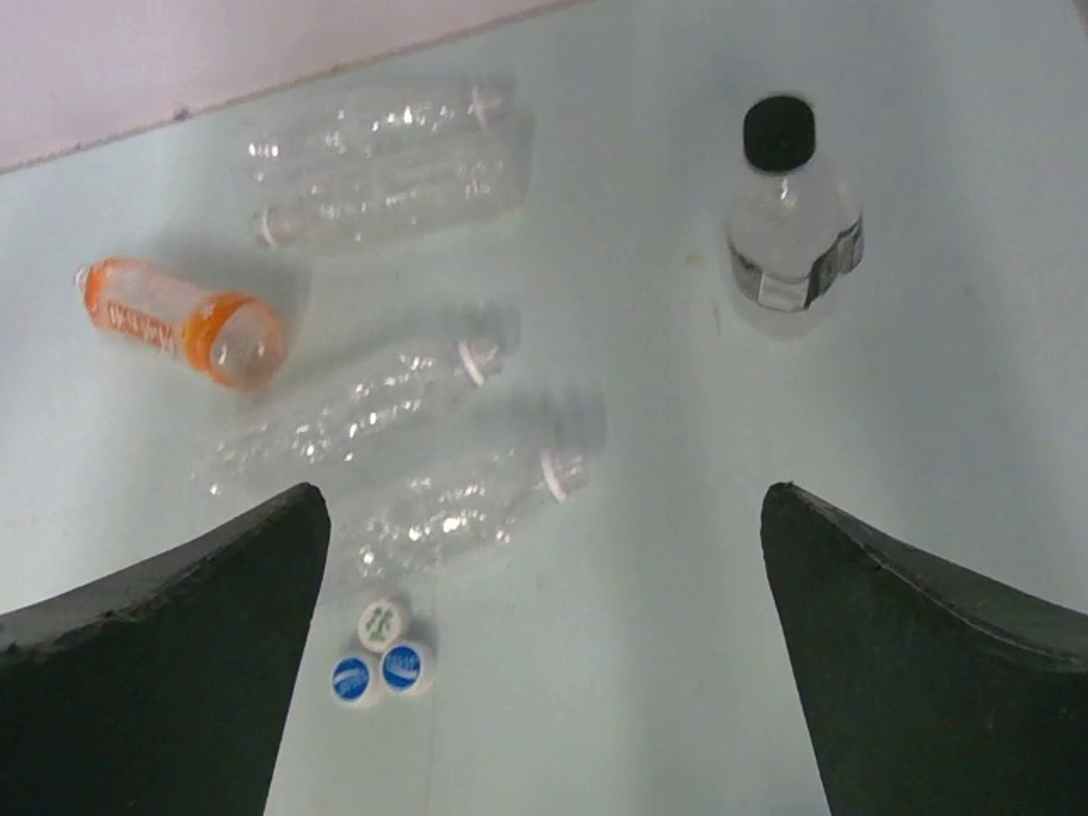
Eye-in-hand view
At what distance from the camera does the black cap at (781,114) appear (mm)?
Estimated at 304 mm.

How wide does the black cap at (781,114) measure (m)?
roughly 0.029 m

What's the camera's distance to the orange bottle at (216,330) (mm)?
Its depth is about 498 mm.

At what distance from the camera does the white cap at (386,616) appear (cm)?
Approximately 43.5 cm.

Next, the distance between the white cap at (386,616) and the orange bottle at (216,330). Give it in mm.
roughly 228 mm

